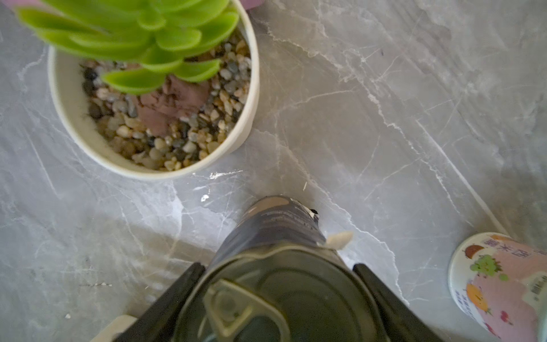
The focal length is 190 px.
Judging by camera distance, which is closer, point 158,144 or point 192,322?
point 192,322

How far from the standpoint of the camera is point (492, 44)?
0.17 m

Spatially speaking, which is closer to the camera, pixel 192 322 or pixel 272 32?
pixel 192 322

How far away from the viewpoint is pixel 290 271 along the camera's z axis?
0.219 feet

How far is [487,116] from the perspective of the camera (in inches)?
6.84

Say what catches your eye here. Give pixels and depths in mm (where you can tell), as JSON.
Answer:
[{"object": "white pot", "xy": [153, 118], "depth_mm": 92}, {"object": "dark-labelled can", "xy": [274, 231]}]

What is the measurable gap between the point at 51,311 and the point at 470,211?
0.39 m

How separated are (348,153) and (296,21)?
121 millimetres

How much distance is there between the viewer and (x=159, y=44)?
0.208ft

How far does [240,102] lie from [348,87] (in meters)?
0.12

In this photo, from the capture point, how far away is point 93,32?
61 millimetres

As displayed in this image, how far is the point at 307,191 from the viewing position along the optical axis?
17.3 cm

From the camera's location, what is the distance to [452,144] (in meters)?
0.17

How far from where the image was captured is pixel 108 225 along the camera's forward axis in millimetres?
172

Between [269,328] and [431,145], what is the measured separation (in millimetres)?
193

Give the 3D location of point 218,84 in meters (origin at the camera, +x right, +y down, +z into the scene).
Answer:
(-0.028, -0.038, 0.095)

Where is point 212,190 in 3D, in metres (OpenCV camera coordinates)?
(-0.056, 0.021, 0.172)
